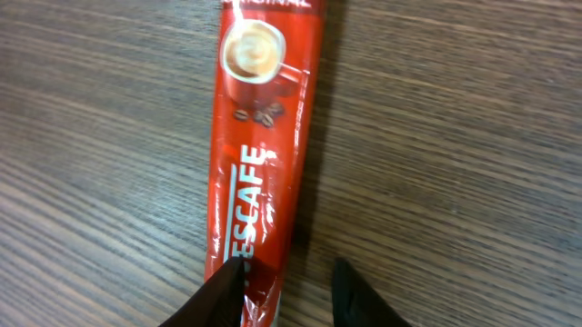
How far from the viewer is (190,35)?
9.7cm

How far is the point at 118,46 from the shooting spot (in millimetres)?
106

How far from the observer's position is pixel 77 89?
0.382 ft

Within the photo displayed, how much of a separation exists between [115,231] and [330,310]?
0.10m

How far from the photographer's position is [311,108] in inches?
3.34

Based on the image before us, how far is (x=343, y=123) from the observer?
0.09 m

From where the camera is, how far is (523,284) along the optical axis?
3.18 inches

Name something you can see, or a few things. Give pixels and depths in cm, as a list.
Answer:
- red Nescafe sachet (259, 155): 8.5 cm

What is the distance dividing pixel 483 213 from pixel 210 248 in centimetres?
8.1

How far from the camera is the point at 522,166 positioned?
0.07 meters

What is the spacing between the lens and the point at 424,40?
0.08 metres

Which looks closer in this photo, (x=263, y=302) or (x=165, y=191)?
(x=263, y=302)

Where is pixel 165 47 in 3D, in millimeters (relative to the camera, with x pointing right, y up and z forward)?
(-42, 39, 100)

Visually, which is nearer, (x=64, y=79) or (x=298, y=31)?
(x=298, y=31)

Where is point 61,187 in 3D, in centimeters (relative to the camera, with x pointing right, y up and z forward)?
(-10.2, -1.1, 13.1)

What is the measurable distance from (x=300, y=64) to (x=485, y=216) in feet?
0.21

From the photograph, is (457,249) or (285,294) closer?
(457,249)

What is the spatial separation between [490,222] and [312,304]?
0.203 feet
